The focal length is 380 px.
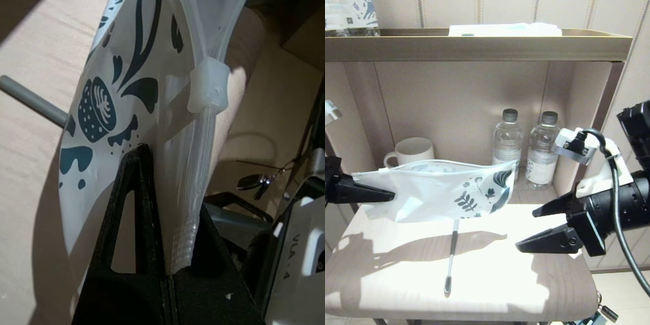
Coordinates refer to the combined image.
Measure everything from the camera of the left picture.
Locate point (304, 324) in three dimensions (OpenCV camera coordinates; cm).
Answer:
(14.8, 17.1, 41.3)

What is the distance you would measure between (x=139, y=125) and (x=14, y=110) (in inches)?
6.85

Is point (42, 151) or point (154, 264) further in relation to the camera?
point (42, 151)

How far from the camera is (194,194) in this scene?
3.54 inches

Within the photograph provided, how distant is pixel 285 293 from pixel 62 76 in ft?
1.133

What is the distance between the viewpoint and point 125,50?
152 millimetres

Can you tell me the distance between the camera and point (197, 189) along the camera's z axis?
0.295ft

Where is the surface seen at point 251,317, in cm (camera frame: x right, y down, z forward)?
(1.7, 3.1, 7.7)

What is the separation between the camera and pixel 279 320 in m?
0.436

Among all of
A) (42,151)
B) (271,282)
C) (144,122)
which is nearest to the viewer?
(144,122)

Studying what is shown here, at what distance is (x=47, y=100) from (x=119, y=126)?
0.504ft

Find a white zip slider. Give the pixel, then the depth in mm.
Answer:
(208, 84), 88 mm

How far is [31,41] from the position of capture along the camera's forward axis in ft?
0.995

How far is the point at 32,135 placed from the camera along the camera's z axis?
270 millimetres

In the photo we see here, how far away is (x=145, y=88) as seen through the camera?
0.437 ft

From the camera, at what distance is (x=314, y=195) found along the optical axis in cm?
55.3

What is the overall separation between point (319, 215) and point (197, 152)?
428mm

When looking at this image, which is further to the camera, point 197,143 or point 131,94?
point 131,94
